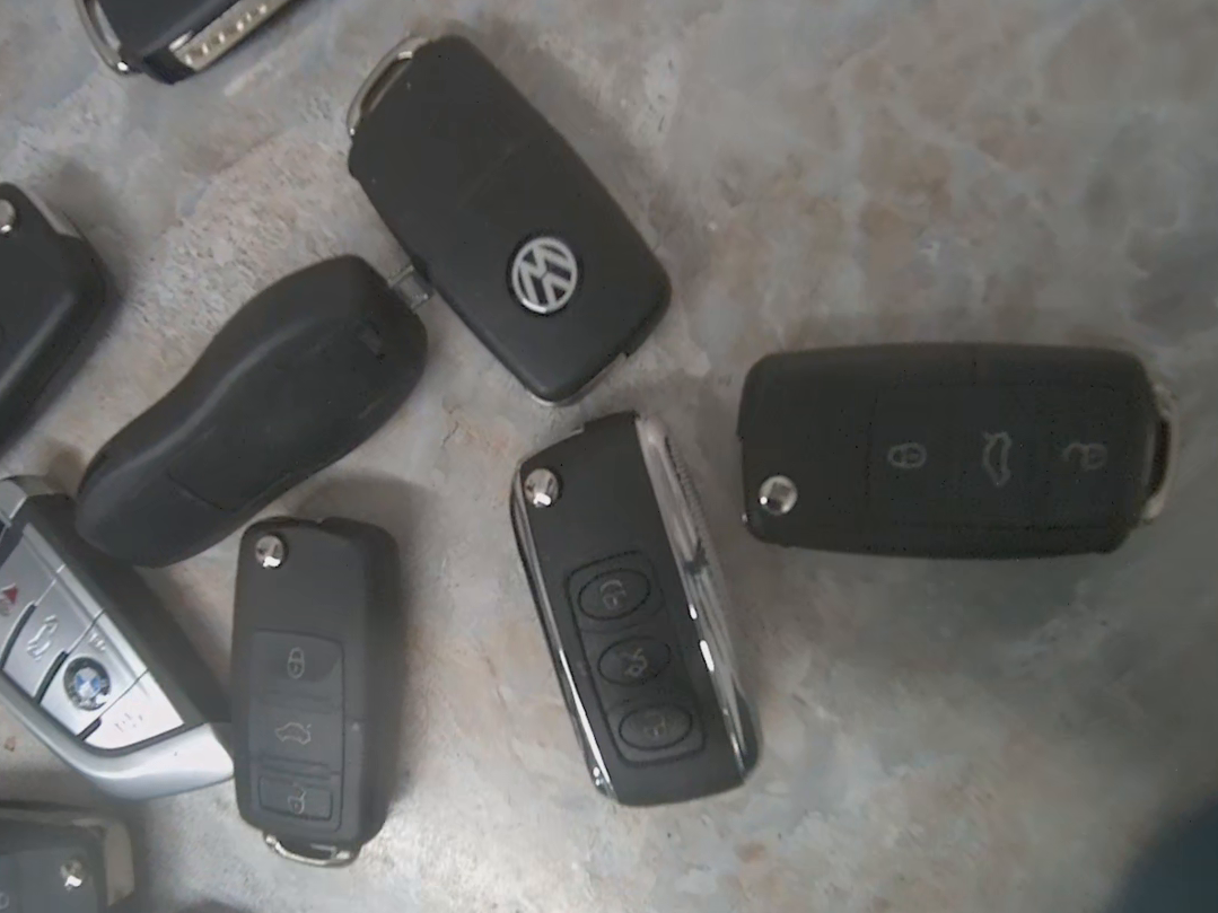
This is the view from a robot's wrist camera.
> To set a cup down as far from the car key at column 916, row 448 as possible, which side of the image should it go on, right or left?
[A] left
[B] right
[A]
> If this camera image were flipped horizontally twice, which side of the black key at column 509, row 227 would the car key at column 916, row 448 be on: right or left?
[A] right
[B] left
[A]
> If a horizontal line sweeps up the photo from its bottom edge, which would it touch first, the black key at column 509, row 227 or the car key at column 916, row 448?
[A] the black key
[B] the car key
[B]
